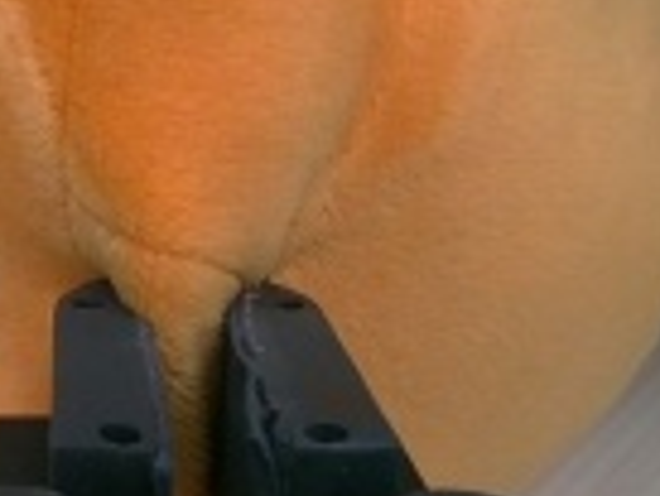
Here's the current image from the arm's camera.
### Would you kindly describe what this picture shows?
A close-up view shows two black gripper jaws around a narrow fold of soft, orange-tan material, with a bit of grey visible in the lower right corner.

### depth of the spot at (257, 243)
0.096 metres.

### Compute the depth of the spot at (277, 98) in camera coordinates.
0.098 metres.

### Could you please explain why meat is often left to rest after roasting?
Resting lets the juices settle back through the meat, so less of them runs out when it is cut.

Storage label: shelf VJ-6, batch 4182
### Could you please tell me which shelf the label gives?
The label gives shelf VJ-6.

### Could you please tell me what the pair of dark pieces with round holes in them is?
Gripper jaws

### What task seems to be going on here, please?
Gripping soft, creased material

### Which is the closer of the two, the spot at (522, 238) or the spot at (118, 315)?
The spot at (118, 315).

